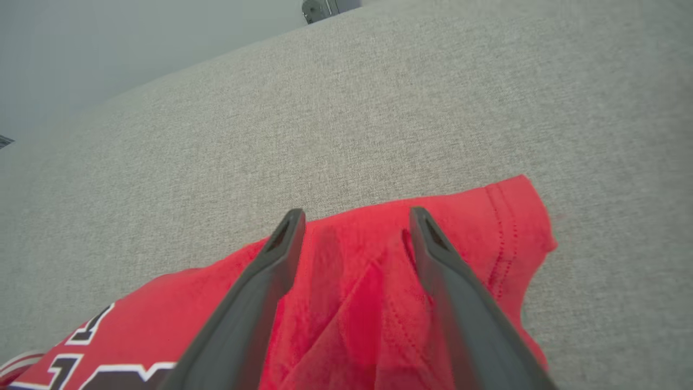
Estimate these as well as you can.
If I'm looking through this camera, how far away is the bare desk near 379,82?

18.8 cm

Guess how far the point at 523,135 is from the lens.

14.7 cm

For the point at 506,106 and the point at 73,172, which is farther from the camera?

the point at 73,172

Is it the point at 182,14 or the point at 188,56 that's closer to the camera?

the point at 182,14

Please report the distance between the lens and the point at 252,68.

23.5 cm

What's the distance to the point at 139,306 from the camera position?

12.8 cm

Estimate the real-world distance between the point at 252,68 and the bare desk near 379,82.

12.1 cm

